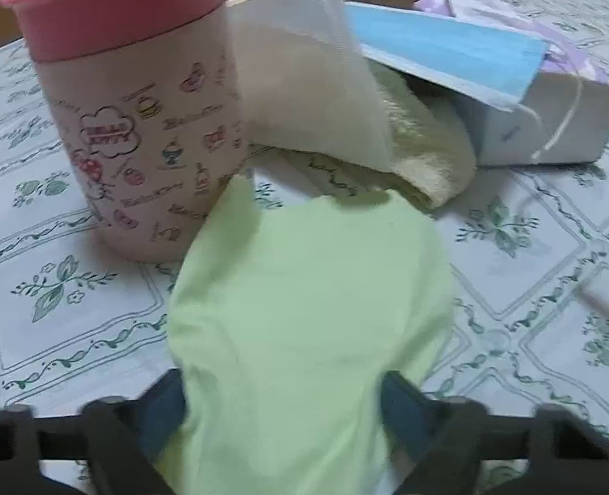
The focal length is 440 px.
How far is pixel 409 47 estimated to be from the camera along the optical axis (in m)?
0.205

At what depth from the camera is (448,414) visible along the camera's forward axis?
95mm

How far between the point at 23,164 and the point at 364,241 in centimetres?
22.9

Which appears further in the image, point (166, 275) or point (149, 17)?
point (166, 275)

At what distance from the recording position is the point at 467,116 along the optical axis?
224 millimetres

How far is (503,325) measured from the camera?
0.565 ft

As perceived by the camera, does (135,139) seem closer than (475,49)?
Yes

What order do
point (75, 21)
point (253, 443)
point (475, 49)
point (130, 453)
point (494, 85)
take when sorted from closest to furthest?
point (130, 453) → point (75, 21) → point (253, 443) → point (494, 85) → point (475, 49)

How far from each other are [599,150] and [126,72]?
267 millimetres

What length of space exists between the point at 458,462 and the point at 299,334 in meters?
0.106

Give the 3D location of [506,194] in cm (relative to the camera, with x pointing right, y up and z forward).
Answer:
(11.2, 3.0, 22.5)

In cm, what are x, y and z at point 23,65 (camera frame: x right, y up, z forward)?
(-30.2, 20.5, 37.9)

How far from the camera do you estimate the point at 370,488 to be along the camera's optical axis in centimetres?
12.9

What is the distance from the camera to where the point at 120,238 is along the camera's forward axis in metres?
0.191

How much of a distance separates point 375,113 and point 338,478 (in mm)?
150

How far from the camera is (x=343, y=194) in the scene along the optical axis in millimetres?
224

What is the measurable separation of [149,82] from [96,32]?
1.07 inches

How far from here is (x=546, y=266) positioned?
193 millimetres

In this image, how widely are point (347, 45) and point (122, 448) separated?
0.169m

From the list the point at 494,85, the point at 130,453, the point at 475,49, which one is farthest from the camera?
the point at 475,49

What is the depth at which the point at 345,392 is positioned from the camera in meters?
0.154

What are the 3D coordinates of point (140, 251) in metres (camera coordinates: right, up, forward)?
(-0.075, -0.001, 0.194)

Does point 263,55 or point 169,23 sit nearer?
point 169,23
